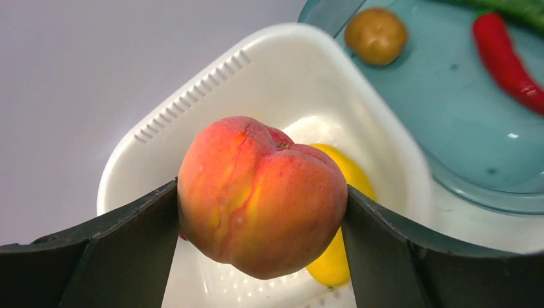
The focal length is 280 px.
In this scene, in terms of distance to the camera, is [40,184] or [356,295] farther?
[40,184]

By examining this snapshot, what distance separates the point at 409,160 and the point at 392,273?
0.13 meters

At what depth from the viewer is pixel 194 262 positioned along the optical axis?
41.5cm

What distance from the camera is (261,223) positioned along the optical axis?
0.10 meters

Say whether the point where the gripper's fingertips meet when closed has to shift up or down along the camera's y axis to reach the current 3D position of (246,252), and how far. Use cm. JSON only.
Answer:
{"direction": "down", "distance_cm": 2.0}

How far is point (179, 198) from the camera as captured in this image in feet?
0.40

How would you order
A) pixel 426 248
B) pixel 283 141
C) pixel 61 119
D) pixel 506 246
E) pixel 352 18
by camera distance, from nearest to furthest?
pixel 426 248
pixel 283 141
pixel 506 246
pixel 61 119
pixel 352 18

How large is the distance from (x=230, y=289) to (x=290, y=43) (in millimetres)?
324

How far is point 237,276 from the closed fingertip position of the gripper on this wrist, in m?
0.28

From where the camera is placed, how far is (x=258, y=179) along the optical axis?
105 millimetres

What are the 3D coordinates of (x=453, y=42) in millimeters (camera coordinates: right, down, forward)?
(231, -145, 347)

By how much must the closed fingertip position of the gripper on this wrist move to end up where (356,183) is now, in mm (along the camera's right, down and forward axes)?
(102, 13, 163)

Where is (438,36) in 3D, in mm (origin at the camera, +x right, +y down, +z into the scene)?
(220, -159, 359)

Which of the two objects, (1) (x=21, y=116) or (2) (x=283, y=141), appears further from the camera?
(1) (x=21, y=116)

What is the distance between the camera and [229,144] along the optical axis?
111 mm

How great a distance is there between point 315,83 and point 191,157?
0.25 metres

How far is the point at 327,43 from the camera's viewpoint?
0.26m

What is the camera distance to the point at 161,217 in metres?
0.12

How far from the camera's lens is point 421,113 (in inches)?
13.32

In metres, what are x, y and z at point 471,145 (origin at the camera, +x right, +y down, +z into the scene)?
(0.220, -0.013, 0.302)

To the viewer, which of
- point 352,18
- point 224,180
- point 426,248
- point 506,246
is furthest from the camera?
point 352,18

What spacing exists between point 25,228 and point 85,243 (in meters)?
0.39

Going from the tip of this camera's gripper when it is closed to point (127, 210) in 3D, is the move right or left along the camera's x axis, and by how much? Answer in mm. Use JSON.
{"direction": "left", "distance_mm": 47}

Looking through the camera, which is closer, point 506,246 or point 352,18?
point 506,246

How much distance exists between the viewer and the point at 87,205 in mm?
387

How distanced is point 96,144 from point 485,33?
18.80 inches

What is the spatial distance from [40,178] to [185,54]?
0.752 ft
